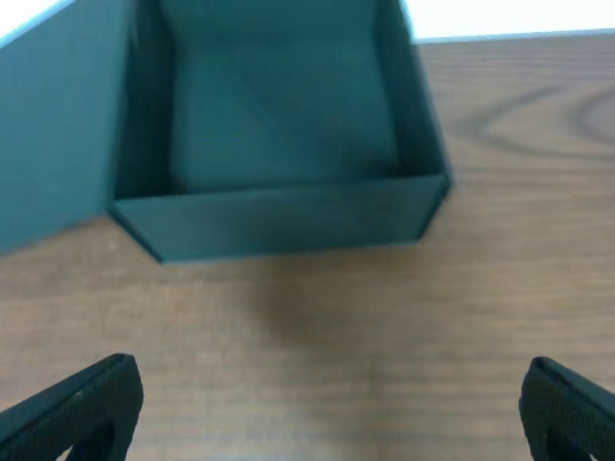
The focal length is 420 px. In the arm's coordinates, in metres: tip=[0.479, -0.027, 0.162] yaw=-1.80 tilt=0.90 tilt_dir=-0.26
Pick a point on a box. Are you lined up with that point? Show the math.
Box: pixel (221, 119)
Going straight down, the gripper lands at: (314, 409)
Offset right in the picture ≈ -0.081 m
Offset up in the picture ≈ 0.213 m
Picture right, in the arm's axes = (cos(yaw), sin(yaw)) = (cos(-1.80), sin(-1.80)) = (-0.227, -0.974)
Picture up, in the arm's axes = (-sin(yaw), cos(yaw)) = (0.974, -0.227)
Move = offset right · picture right + offset up · picture up = -0.081 · (-0.227, -0.974) + 0.213 · (0.974, -0.227) = (0.226, 0.031) m
Goal = tip + move = (0.479, -0.027) + (0.226, 0.031) = (0.705, 0.004) m
Distance to move = √(0.226² + 0.031²) = 0.228 m
Lined up (within 0.02 m)? 0.228 ≥ 0.02, so no
